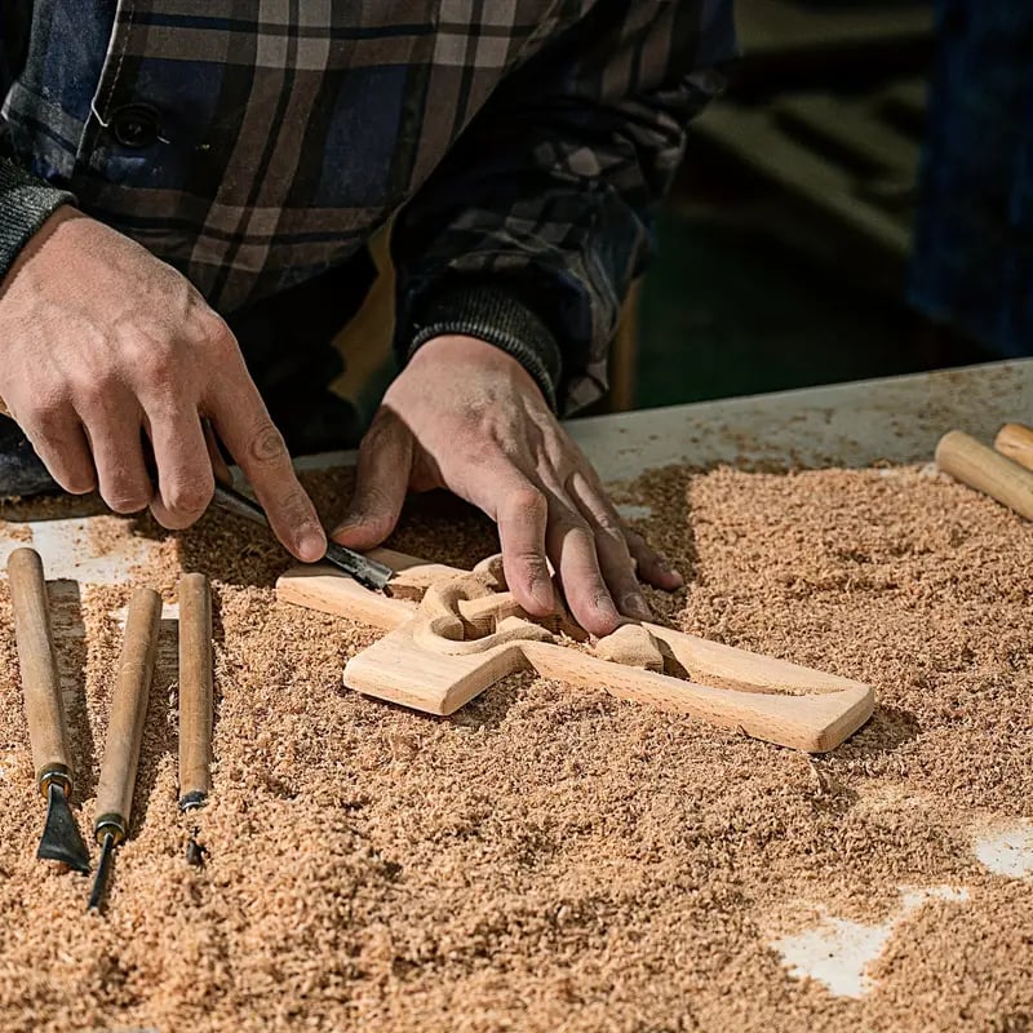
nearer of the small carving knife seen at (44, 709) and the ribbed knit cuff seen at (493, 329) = the small carving knife
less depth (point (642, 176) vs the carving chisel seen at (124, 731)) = the carving chisel seen at (124, 731)
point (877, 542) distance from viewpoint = 111.3 centimeters
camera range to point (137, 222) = 116.3 centimeters
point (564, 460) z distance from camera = 113.6 centimeters
